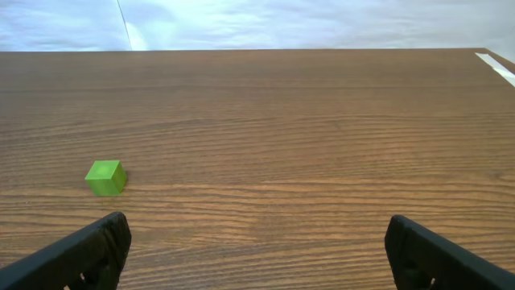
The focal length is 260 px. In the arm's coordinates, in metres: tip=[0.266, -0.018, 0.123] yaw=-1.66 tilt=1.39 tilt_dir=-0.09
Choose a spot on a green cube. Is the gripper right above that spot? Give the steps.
Green cube: at (105, 177)
Where the gripper would land: below the image
Gap right in the image ≈ -0.155 m
Gap up in the image ≈ 0.126 m
Image right, in the arm's axes = (cos(yaw), sin(yaw)) = (cos(-1.66), sin(-1.66)) = (-0.089, -0.996)
Image up, in the arm's axes = (-sin(yaw), cos(yaw)) = (0.996, -0.089)
Move = gap right × image right + gap up × image up = -0.155 × (-0.089, -0.996) + 0.126 × (0.996, -0.089) = (0.139, 0.143) m
Target = tip + move = (0.266, -0.018) + (0.139, 0.143) = (0.405, 0.125) m
Distance to move = √(0.139² + 0.143²) = 0.199 m
Lined up (within 0.02 m)? 0.199 ≥ 0.02, so no
